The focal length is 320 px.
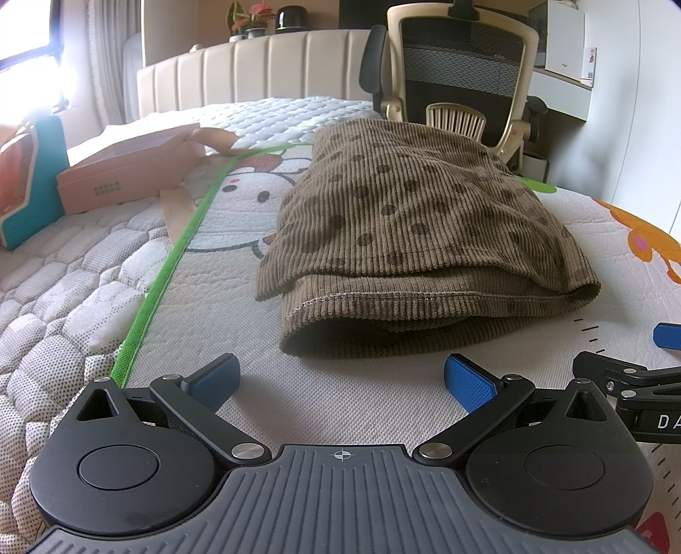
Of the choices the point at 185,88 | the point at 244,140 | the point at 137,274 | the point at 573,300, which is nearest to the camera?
the point at 573,300

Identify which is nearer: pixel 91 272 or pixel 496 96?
pixel 91 272

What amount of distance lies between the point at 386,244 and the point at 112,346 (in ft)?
0.57

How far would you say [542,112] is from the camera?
82.6 centimetres

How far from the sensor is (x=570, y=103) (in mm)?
948

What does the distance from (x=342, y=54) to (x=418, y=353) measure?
55.99 inches

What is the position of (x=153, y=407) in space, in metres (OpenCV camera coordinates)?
(-0.059, 0.037, 0.082)

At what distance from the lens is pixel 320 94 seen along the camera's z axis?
4.107 feet

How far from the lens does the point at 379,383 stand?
14.3cm

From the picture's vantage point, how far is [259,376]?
0.490ft

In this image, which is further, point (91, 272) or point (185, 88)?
point (185, 88)

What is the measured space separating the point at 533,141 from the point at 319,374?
1.10m

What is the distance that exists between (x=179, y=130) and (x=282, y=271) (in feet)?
1.55

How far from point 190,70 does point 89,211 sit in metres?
1.55

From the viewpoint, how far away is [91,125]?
162.3 centimetres

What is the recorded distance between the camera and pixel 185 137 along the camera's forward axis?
0.39 m

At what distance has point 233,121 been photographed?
2.628ft

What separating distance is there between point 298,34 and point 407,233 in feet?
5.00

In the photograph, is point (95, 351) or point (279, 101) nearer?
point (95, 351)

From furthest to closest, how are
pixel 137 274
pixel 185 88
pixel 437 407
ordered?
pixel 185 88
pixel 137 274
pixel 437 407

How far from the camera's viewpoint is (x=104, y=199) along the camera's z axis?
35.8 cm

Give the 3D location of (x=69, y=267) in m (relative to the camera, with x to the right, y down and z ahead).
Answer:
(-0.268, -0.020, 0.228)

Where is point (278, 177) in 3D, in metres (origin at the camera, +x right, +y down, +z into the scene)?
(-0.070, -0.121, 0.331)
